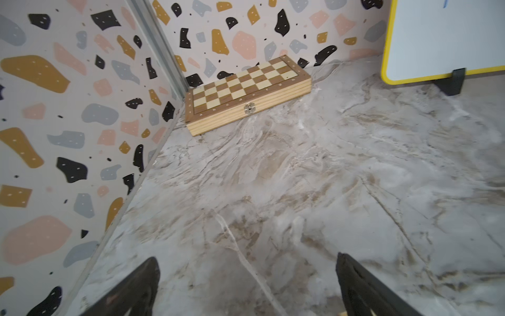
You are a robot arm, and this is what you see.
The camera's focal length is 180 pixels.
The small whiteboard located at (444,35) lies to the gripper's right.
In the eye-in-hand camera, the up/down gap between the gripper's aim and the small whiteboard is 125 millimeters up.
